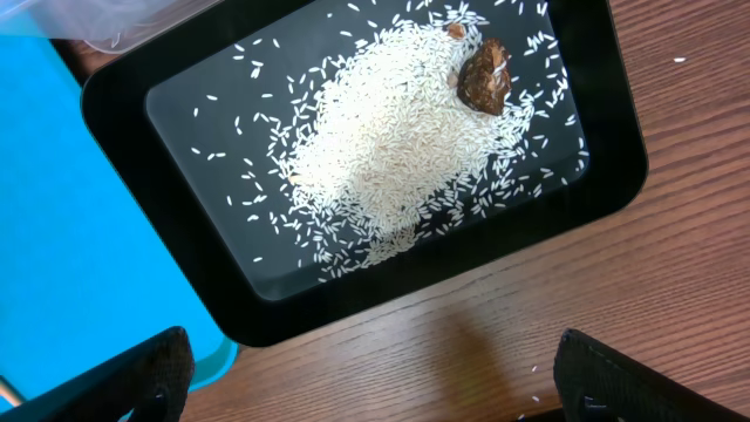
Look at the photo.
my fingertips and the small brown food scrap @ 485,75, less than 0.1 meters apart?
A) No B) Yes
A) No
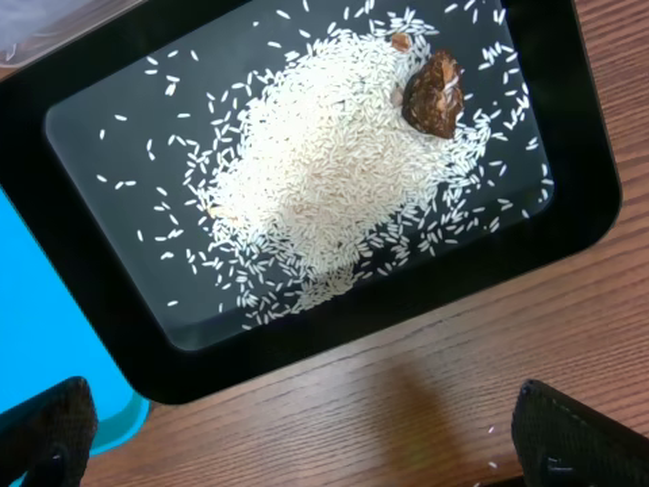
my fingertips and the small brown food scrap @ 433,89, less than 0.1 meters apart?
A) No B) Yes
A) No
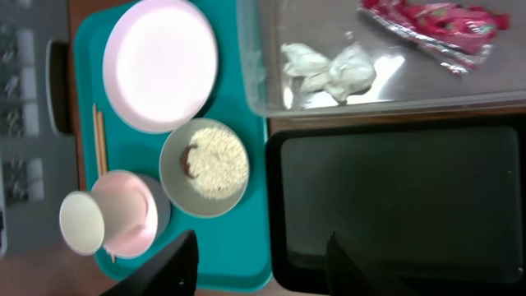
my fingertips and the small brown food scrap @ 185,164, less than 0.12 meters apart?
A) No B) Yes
A) No
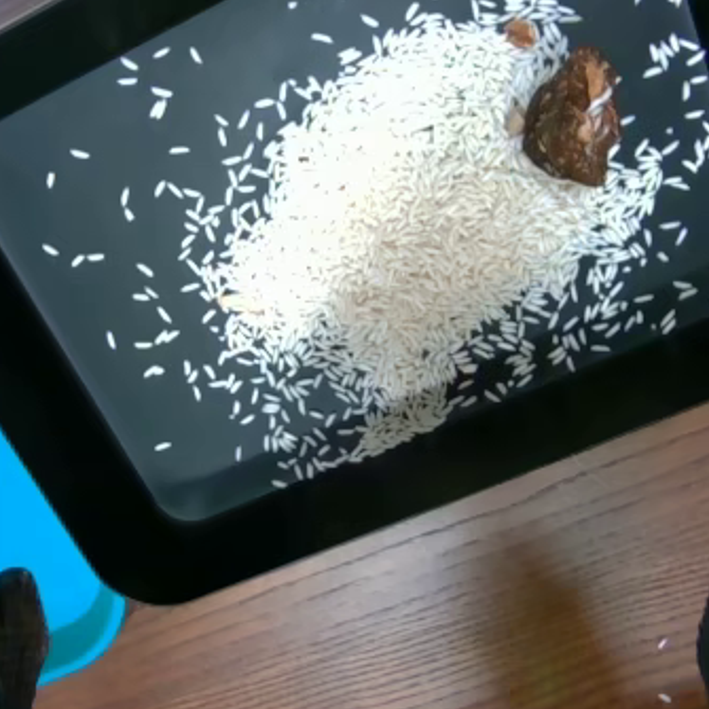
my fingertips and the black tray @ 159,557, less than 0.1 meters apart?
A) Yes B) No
B) No
